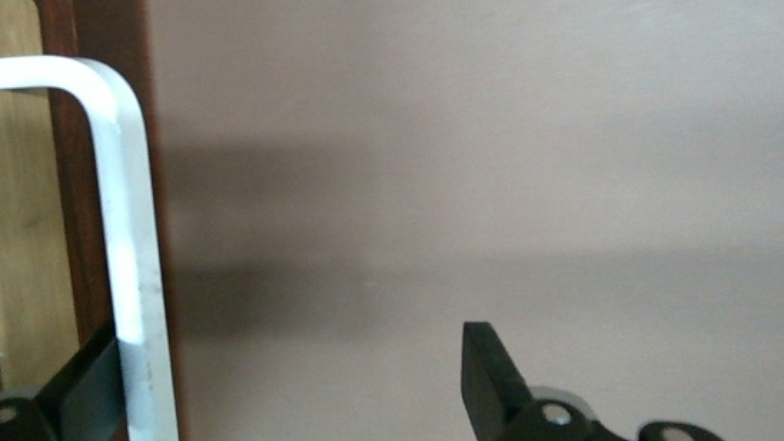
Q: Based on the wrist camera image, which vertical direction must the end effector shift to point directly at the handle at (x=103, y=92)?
Up
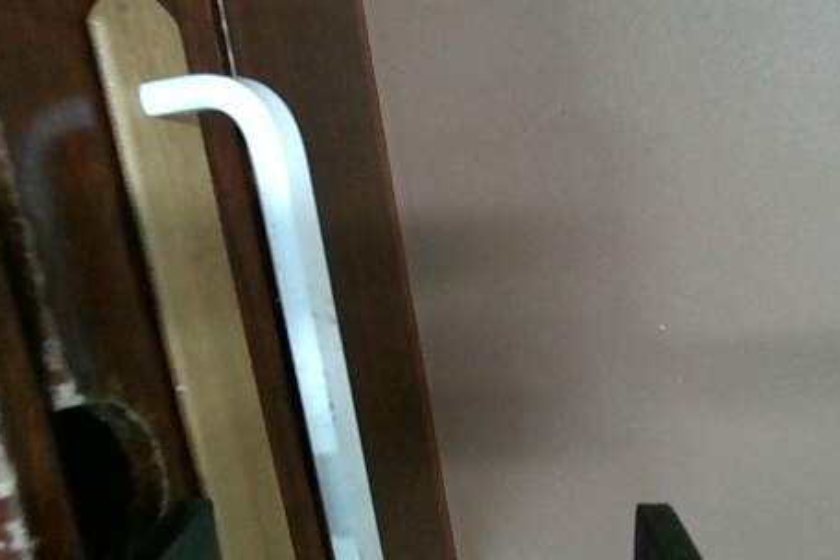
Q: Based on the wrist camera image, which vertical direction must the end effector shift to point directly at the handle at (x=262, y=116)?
Up
